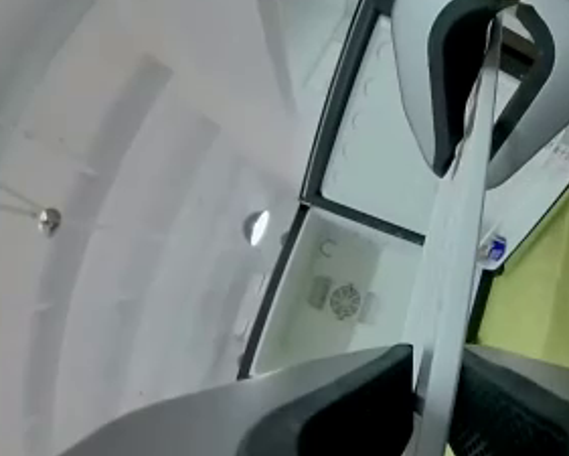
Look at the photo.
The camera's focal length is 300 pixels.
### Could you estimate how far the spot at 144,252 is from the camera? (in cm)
420.3 cm.

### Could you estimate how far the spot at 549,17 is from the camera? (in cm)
6.3 cm.

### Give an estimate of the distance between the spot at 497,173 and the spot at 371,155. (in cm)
40.6 cm.

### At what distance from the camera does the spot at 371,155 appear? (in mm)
505 mm.

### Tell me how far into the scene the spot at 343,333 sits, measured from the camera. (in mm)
822 mm.

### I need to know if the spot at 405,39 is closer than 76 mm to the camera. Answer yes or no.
No.

